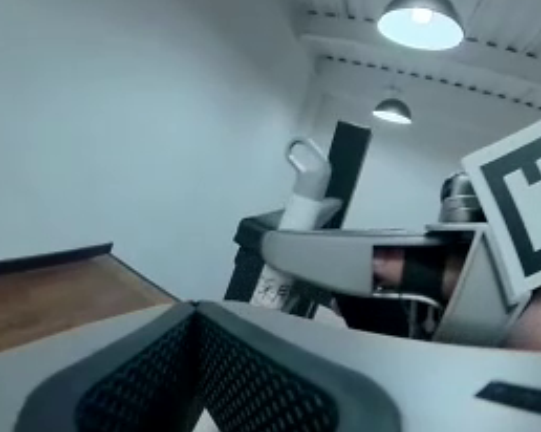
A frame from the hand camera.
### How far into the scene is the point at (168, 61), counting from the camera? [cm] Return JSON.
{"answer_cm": 187.7}

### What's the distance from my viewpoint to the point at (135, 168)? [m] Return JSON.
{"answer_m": 2.007}

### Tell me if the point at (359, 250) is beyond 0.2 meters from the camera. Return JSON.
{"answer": false}

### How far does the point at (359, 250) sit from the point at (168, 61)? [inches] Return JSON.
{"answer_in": 83.8}

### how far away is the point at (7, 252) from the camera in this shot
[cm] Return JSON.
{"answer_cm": 133.2}

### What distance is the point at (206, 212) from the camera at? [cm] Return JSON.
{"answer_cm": 324.2}

